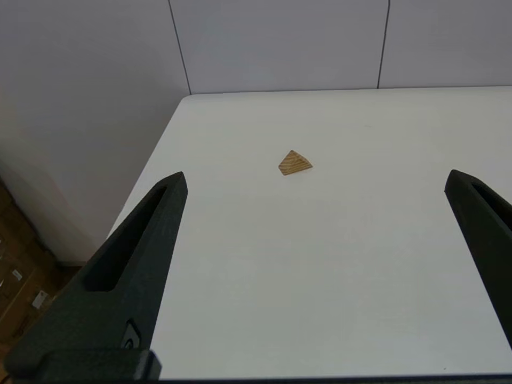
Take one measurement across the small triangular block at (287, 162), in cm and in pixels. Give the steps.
Actual size ≈ 4.1 cm
Edges: (279, 165), (304, 158)
Size in pixels = √((304 - 279)² + (165 - 158)²) = 26 px
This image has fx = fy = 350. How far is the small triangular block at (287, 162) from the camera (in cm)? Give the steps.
Distance = focal length × actual size / size in pixels = 350 × 4.1 / 26 = 55.2 cm
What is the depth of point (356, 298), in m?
0.358
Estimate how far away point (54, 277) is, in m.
1.189
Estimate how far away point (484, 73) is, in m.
0.708
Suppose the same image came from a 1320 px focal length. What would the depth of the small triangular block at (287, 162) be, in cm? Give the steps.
Distance = focal length × actual size / size in pixels = 1320 × 4.1 / 26 = 208.2 cm
